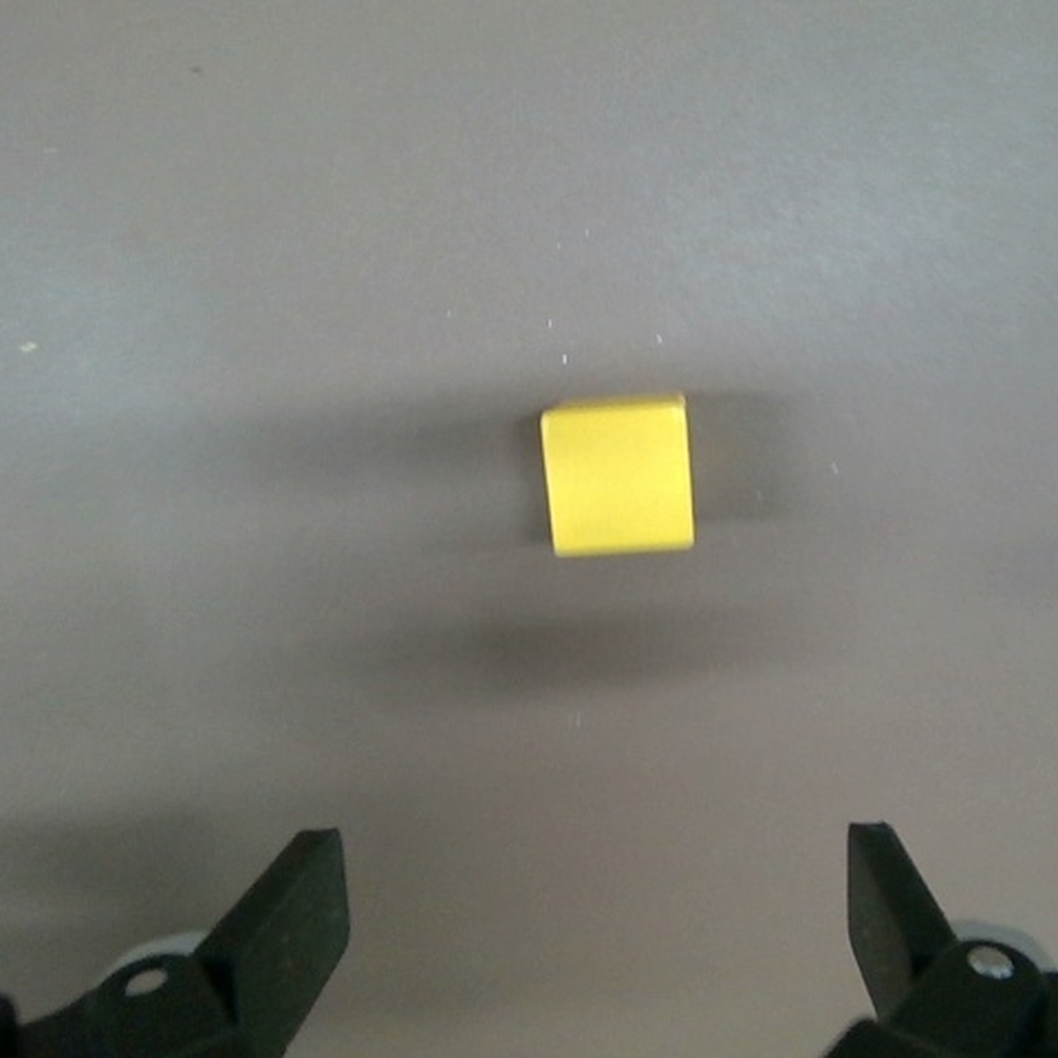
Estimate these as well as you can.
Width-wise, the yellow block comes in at 2 inches.
